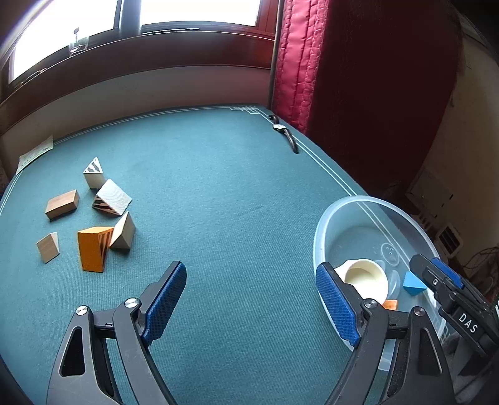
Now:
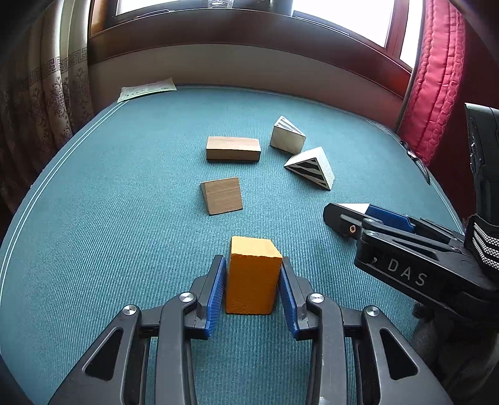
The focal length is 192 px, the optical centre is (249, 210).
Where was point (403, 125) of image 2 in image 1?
[275, 97]
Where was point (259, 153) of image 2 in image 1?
[73, 203]
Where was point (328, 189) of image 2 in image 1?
[119, 215]
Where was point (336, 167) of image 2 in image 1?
[141, 185]
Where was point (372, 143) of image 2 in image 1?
[215, 134]
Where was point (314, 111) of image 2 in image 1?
[158, 124]
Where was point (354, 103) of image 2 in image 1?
[217, 95]
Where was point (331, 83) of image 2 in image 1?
[186, 84]
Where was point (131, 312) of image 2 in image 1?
on the gripper
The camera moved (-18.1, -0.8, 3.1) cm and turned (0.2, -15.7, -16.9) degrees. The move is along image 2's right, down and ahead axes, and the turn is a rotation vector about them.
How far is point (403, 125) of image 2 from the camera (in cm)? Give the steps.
Match in image 1: (275, 97)
Lens distortion: too large to triangulate
Depth by eye ≈ 40.2 cm
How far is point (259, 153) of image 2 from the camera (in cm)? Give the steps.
Match in image 1: (73, 203)
Lens distortion: too large to triangulate
Depth by eye ≈ 20.4 cm
